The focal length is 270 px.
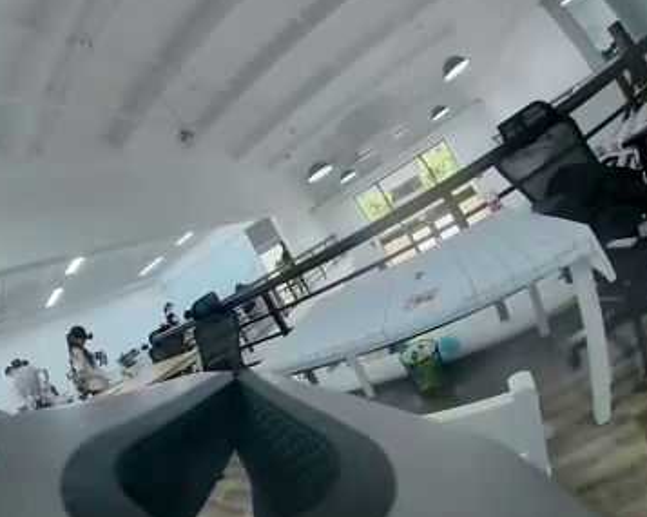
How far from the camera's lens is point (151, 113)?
2831 mm

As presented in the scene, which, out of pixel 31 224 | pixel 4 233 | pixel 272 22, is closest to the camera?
pixel 4 233

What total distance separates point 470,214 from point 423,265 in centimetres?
54.8

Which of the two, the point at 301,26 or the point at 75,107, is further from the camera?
the point at 301,26

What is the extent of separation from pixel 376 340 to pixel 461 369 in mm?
1072

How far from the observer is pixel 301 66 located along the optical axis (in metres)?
3.968

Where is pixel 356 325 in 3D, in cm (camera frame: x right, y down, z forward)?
(12.6, 25.0, 104.4)

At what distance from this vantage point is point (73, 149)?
87.65 inches

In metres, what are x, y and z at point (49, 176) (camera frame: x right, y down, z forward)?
(-2.839, -0.871, 1.870)

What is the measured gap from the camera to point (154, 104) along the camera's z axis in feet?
8.806

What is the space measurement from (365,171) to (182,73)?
5007mm

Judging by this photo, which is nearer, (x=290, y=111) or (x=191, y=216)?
(x=191, y=216)

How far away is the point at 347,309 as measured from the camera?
130.6 centimetres

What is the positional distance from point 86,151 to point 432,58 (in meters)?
6.855

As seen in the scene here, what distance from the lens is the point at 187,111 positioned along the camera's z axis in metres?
3.429

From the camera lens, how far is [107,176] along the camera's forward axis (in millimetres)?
2555

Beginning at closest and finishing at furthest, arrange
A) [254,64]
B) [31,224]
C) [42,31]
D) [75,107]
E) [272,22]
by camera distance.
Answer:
[42,31]
[31,224]
[75,107]
[272,22]
[254,64]

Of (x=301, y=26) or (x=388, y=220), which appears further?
(x=301, y=26)

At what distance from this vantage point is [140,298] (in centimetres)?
506.4

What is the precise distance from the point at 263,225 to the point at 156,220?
282.2 cm

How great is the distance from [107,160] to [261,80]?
2.643 metres

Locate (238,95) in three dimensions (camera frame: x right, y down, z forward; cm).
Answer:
(-117.0, -248.7, 358.5)

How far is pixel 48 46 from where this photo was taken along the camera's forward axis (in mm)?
1011
